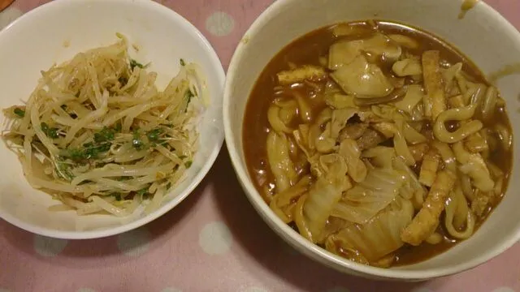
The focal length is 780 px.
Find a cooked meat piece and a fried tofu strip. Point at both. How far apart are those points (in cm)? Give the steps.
Cooked meat piece: at (353, 130), depth ≈ 50.5 cm
Fried tofu strip: at (430, 210), depth ≈ 47.9 cm
Difference across the image ≈ 6.7 cm
Depth difference = 50.5 - 47.9 = 2.6 cm
Total distance = √(difference across the image² + depth difference²) = √(6.7² + 2.6²) = 7.2 cm
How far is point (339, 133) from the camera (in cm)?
50.4
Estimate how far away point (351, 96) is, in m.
0.519
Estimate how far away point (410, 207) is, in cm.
48.1
